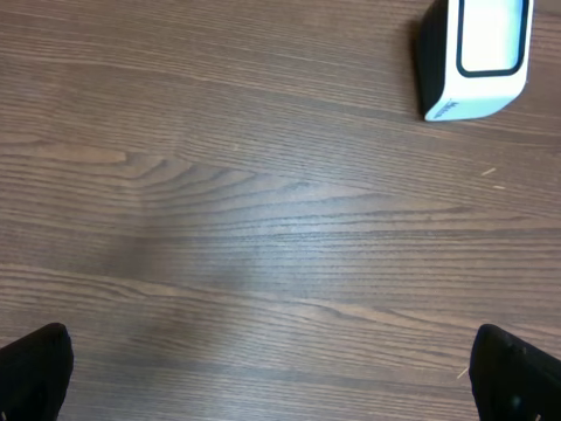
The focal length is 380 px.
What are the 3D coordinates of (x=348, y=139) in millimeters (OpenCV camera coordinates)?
(74, -77, 415)

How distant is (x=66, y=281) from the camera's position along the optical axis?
0.353 metres

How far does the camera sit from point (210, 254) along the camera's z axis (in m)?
0.378

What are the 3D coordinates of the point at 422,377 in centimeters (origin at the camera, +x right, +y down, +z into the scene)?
(14.7, 17.4, 39.8)

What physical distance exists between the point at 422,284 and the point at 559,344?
172mm

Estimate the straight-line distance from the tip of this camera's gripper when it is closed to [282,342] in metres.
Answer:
0.300

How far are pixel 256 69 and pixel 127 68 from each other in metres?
0.134

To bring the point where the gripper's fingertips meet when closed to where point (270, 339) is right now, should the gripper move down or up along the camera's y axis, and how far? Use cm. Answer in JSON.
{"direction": "down", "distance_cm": 9.5}

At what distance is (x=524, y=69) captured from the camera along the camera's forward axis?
15.01 inches

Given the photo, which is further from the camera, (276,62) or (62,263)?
(276,62)

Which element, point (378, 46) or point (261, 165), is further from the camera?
point (378, 46)

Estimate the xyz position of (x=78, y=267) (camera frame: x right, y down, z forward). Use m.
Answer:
(-0.194, 0.055, 0.356)

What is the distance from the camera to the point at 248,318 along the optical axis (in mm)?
376

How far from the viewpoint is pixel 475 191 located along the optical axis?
432 millimetres

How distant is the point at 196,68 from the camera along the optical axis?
1.304 ft

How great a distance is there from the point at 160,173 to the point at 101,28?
0.544 ft

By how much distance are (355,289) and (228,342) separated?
140 millimetres

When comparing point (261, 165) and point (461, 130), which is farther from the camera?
point (461, 130)

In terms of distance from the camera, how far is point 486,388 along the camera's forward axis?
0.277ft

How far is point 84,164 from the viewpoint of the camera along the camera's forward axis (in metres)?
0.368

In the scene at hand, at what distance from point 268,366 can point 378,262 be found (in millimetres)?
155

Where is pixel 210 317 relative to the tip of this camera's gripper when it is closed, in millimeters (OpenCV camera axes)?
(-64, 71, 276)

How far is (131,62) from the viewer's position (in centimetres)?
38.7

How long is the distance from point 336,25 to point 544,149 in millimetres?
283

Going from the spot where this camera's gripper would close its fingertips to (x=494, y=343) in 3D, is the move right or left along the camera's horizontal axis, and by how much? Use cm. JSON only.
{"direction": "right", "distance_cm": 5.1}
